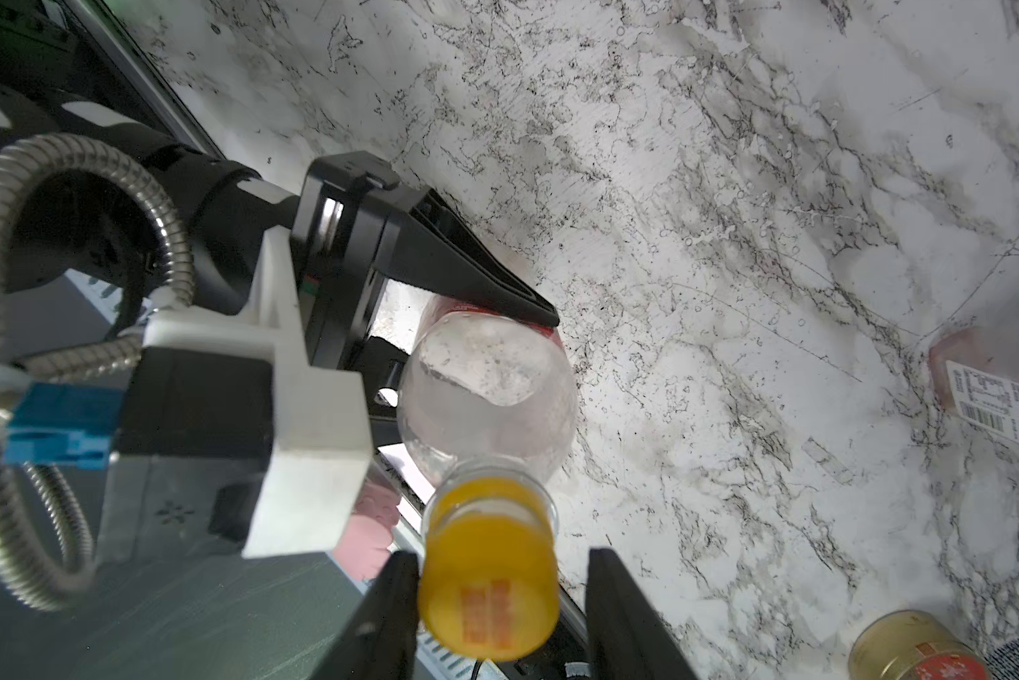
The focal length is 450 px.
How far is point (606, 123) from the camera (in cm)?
29.9
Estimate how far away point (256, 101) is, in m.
0.282
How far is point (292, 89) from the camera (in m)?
0.282
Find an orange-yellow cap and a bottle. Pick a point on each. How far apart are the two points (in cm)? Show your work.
Orange-yellow cap: at (487, 586), depth ≈ 8.0 cm
Bottle: at (1016, 375), depth ≈ 29.8 cm
Offset in the image plane ≈ 34.2 cm
Depth offset = 29.8 - 8.0 = 21.8 cm
Distance = √(offset in the image plane² + depth offset²) = √(34.2² + 21.8²) = 40.6 cm
